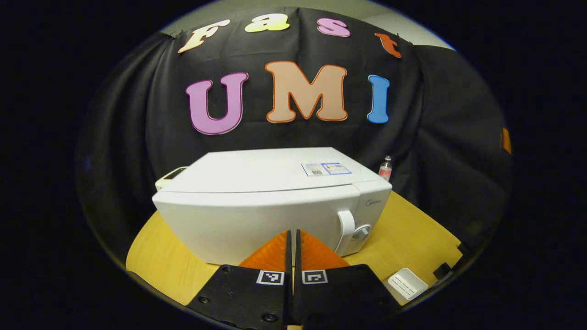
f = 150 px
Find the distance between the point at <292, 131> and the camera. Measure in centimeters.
Its depth is about 58.0 centimeters.
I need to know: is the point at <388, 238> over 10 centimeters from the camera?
Yes
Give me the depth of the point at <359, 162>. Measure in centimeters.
The depth is 66.8 centimeters.
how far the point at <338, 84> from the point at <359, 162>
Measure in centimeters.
It's about 43.1 centimeters.
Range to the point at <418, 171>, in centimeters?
Maybe 68.1 centimeters.
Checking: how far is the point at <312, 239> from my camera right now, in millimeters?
Maybe 117 millimeters.
